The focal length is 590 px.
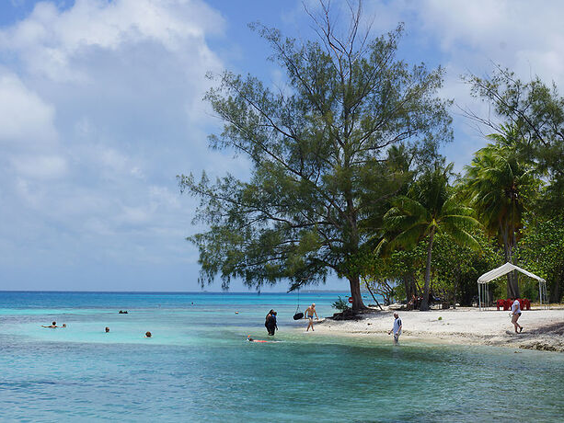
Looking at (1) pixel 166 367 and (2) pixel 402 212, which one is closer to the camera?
(1) pixel 166 367

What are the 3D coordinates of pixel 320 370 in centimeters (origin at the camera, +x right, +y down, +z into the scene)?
(130, 534, 1990)

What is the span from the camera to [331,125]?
38902 mm

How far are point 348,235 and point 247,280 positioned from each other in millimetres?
7483

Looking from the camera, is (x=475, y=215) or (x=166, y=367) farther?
(x=475, y=215)

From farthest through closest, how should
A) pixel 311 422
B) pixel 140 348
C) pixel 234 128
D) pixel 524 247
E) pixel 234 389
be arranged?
pixel 524 247
pixel 234 128
pixel 140 348
pixel 234 389
pixel 311 422

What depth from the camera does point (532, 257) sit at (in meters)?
42.9

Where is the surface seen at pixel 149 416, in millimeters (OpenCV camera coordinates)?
(-2960, 4573, 13141)

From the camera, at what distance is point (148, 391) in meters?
16.2

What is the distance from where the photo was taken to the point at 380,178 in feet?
127

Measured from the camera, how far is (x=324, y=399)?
14.9m

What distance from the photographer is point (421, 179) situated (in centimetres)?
4195

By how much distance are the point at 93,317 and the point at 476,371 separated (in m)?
47.5

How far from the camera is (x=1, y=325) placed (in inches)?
1736

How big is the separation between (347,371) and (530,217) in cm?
3294

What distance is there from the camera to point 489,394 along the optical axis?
1529 centimetres

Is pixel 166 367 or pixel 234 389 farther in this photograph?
pixel 166 367

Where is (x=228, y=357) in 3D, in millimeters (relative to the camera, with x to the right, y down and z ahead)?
(-2143, 5851, 23656)

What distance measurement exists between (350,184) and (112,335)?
57.7 feet

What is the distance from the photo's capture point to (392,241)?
142 ft

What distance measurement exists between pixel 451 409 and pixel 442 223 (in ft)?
97.0

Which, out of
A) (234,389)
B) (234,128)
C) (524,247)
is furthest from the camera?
(524,247)

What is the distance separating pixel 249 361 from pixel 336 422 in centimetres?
1003
